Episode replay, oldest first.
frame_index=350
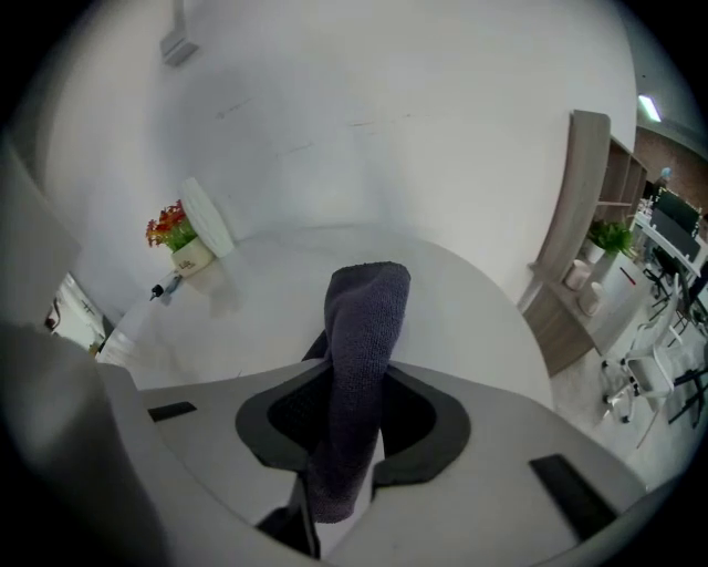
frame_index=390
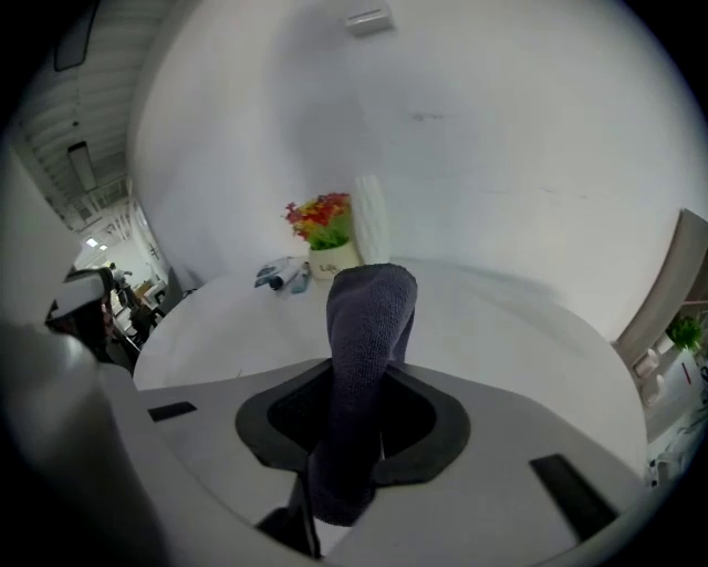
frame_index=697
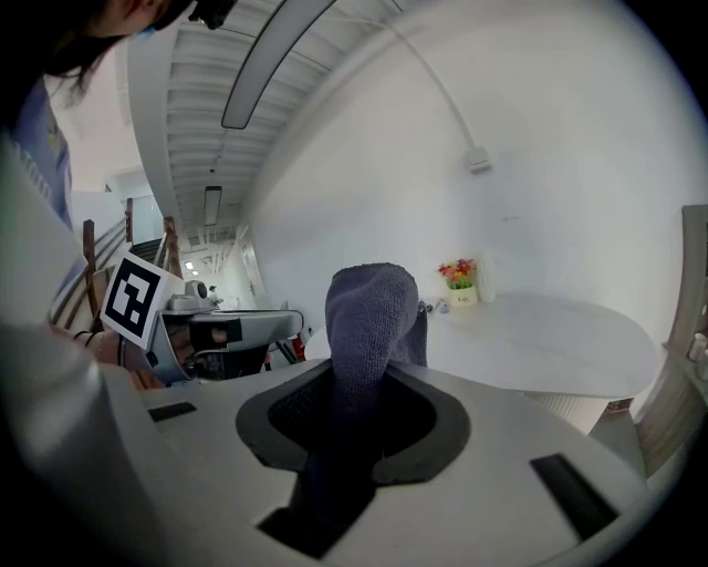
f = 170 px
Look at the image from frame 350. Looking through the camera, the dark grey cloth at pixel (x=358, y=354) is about 8.3 cm away.
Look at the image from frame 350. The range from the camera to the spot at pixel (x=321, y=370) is 8.0 cm.
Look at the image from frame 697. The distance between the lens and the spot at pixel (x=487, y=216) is 56.3 cm.
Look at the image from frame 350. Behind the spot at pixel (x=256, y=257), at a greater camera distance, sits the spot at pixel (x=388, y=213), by 8.8 cm.
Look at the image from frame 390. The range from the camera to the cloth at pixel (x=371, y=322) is 9.4 cm.
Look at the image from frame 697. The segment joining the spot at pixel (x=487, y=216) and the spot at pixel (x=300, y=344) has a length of 226.1 cm.
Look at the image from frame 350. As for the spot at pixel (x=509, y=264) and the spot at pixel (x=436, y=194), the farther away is the spot at pixel (x=509, y=264).
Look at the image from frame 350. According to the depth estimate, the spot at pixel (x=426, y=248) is 21.4 cm from the camera.
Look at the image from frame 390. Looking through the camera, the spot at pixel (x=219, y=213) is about 58.7 cm away.
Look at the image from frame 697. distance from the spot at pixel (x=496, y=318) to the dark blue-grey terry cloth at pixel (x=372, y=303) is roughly 60.1 cm
